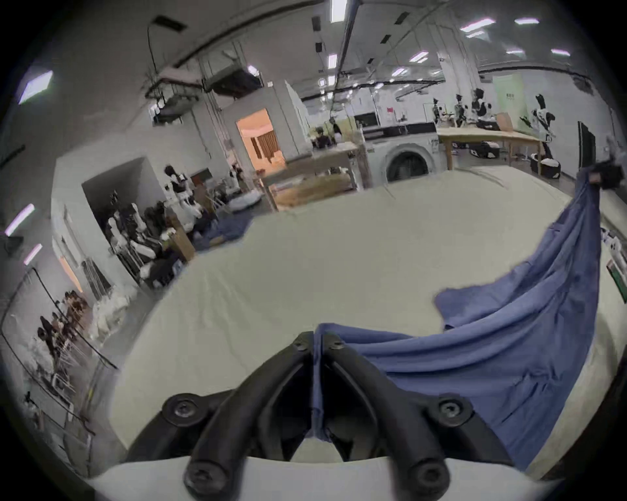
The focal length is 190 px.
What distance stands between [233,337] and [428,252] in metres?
0.488

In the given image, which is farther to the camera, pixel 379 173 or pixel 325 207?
pixel 379 173

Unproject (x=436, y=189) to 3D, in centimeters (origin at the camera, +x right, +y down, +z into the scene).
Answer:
(51.9, -26.2, 65.3)

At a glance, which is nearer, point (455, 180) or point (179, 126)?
point (455, 180)

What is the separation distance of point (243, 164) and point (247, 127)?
128.1cm

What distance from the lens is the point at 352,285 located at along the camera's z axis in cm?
39.2

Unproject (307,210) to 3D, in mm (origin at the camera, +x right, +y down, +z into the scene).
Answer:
(-28, -187, 846)

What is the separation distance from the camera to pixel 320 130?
2266 millimetres

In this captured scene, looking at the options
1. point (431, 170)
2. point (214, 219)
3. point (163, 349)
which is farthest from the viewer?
point (214, 219)

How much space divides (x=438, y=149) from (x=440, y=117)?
5.517 meters

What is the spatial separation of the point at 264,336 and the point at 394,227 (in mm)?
458

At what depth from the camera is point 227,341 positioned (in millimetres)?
351

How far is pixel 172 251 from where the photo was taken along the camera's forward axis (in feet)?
7.049

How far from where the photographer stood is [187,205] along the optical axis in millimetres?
2903

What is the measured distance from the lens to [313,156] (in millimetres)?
1359

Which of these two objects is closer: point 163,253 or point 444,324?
point 444,324

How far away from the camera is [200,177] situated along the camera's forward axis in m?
4.207

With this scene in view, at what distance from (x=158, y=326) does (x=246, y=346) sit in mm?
405

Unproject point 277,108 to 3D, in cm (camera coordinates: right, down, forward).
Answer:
(-113.8, -442.8, 457.6)

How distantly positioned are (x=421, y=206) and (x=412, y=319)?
449mm

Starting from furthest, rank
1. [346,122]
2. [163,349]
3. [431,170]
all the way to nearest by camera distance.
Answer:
1. [346,122]
2. [431,170]
3. [163,349]

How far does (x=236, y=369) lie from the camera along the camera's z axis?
0.947 feet

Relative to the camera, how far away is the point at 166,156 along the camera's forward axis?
3.375 metres
